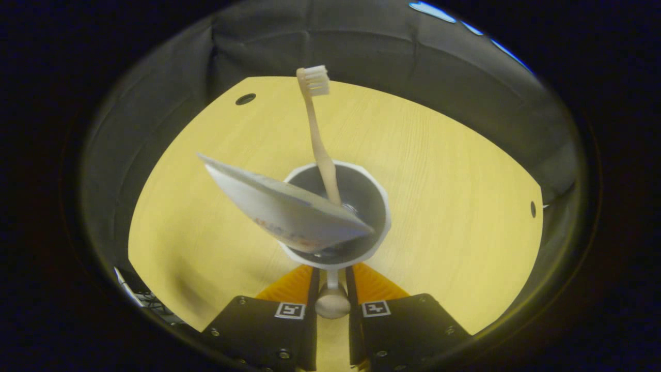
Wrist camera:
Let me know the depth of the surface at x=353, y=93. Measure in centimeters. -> 32.3 centimeters.
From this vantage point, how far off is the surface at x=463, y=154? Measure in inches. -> 10.3 inches.
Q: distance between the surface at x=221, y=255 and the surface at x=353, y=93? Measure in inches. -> 17.7 inches.
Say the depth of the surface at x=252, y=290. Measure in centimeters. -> 17.2 centimeters.
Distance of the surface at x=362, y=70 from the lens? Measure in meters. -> 0.348 meters.
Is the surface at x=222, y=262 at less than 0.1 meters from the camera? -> No.
